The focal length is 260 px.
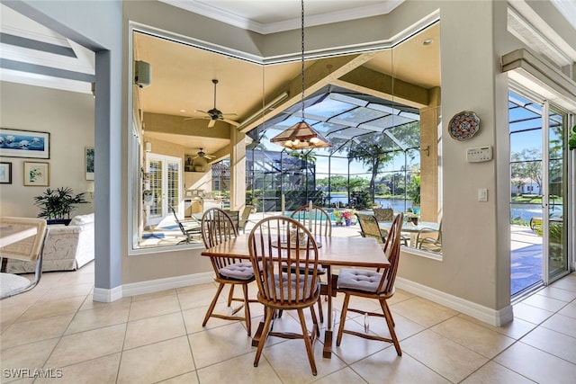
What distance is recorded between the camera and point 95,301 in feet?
9.30

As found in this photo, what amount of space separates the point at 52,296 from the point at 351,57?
4848 millimetres

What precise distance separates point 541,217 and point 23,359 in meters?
5.86

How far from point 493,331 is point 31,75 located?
27.8 ft

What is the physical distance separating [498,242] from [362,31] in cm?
300

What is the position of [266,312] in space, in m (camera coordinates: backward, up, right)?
(-2.09, -0.98, -0.17)

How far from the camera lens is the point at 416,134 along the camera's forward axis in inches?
128

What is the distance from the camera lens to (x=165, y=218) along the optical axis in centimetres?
356

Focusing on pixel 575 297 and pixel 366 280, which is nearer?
pixel 366 280

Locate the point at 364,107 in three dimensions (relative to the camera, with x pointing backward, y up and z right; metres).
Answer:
(-3.97, 1.32, 1.20)

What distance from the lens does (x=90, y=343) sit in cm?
207

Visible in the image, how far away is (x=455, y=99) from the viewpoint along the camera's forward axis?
2.65m

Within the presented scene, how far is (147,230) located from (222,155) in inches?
66.8

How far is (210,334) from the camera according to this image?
7.22 ft

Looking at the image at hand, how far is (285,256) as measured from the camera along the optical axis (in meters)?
2.01

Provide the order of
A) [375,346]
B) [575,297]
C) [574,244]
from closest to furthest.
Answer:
[375,346] < [575,297] < [574,244]

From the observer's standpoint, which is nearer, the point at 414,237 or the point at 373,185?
the point at 414,237

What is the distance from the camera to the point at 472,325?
2344 millimetres

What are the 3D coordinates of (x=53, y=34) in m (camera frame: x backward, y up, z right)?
(-3.81, 2.35, -3.49)

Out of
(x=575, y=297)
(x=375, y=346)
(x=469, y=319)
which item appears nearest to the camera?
(x=375, y=346)

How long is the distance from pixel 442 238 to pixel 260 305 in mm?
2117

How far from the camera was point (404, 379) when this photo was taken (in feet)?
5.48
